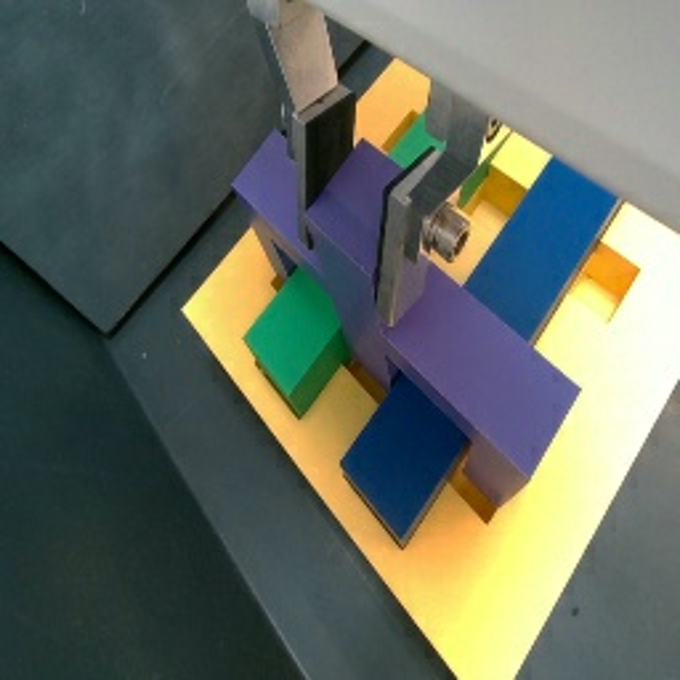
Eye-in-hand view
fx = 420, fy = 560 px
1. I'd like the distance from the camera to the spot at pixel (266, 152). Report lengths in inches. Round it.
8 inches
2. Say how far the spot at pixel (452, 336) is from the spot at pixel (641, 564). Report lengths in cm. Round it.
17 centimetres
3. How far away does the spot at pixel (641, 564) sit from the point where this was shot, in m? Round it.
0.22 metres
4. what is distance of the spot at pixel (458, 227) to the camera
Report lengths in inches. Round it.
4 inches
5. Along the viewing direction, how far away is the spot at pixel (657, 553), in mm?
223 millimetres
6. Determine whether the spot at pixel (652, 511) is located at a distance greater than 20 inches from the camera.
no
